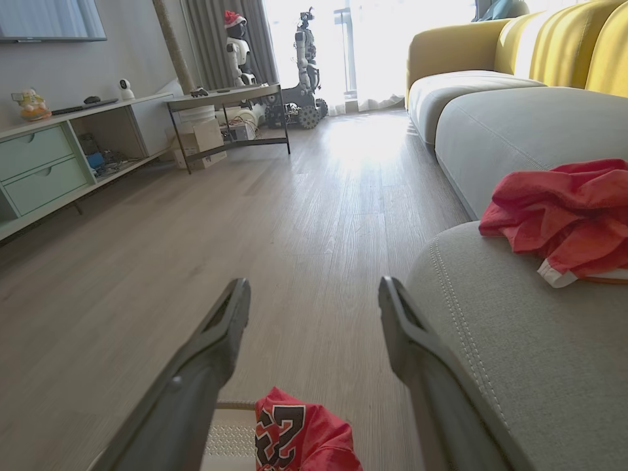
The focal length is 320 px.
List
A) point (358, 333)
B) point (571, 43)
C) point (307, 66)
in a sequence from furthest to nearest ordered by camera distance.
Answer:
point (307, 66) → point (571, 43) → point (358, 333)

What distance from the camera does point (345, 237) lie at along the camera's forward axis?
3.955ft

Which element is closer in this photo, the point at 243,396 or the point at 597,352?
the point at 597,352

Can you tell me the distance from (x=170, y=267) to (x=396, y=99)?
3388mm

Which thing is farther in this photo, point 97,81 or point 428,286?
point 97,81

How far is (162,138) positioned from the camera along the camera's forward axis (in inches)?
91.04

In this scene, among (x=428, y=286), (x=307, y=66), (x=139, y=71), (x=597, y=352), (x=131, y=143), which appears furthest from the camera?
(x=307, y=66)

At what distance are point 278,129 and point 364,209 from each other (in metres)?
2.414

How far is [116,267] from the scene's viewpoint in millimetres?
1261

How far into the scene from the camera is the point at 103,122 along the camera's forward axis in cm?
210.0

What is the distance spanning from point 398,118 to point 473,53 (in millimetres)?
787

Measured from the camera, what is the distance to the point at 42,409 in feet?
2.328

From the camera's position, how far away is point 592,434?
20.2 centimetres

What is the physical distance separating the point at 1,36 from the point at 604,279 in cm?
250.4

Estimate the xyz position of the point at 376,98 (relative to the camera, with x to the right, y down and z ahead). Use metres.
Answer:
(0.721, -1.584, 3.779)

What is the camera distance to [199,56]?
11.633 ft

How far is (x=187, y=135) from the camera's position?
229.5cm

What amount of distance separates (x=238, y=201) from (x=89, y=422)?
1204 mm

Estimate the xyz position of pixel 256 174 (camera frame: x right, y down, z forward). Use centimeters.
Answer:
(-37.6, -39.5, 211.3)

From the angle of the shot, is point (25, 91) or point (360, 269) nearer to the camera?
point (360, 269)

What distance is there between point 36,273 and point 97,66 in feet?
5.517

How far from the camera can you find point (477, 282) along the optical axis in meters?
0.355

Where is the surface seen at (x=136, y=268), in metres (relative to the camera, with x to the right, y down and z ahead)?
(-0.673, 0.126, 1.226)
